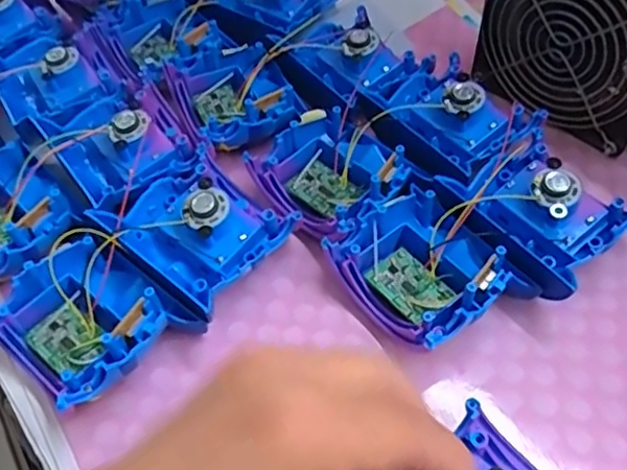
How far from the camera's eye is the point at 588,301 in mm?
359

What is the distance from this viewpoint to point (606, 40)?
0.378 m

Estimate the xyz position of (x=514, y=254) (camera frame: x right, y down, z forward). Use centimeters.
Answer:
(10.4, 1.0, 33.5)

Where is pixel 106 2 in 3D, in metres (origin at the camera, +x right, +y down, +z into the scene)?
(-0.158, -0.177, 0.491)

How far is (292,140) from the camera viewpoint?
0.402 metres

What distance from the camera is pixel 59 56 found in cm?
43.4

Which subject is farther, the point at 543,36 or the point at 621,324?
the point at 543,36

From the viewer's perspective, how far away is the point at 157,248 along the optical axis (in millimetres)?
373

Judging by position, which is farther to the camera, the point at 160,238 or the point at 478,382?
the point at 160,238

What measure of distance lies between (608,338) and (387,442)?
0.211m

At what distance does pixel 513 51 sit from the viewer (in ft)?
1.409

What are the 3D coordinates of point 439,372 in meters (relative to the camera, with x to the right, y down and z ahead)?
(0.066, 0.072, 0.337)

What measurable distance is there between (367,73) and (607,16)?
0.150m

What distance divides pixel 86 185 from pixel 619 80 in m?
0.328

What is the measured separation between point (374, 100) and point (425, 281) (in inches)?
5.46

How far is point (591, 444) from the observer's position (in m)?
0.308

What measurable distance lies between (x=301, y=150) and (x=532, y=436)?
8.21 inches

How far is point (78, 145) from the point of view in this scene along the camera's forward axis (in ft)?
1.354

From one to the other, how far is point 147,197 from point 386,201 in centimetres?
13.8

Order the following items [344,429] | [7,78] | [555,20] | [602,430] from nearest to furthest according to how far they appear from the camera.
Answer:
[344,429], [602,430], [555,20], [7,78]

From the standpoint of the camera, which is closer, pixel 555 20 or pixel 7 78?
pixel 555 20

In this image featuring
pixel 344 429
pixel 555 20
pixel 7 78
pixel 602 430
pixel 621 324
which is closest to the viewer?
pixel 344 429

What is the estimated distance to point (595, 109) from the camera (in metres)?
0.412
